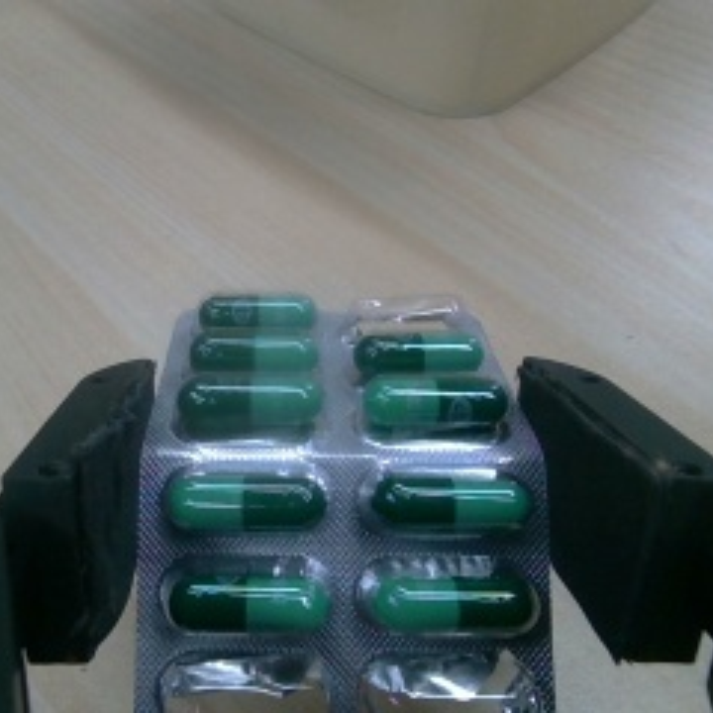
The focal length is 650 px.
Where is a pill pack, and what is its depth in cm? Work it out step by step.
Pixel: (343, 562)
Opposite edges: (141, 503), (545, 503)
Size in pixels = 545 - 141 = 404 px
Physical size: about 4.9 cm
Depth = focal length * physical size / size in pixels = 650 * 4.9 / 404 = 7.9 cm
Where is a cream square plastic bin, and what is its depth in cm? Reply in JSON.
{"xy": [458, 54], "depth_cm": 19.7}
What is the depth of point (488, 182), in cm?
19.5
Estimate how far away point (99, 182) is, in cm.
20.3
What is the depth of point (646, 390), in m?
0.150
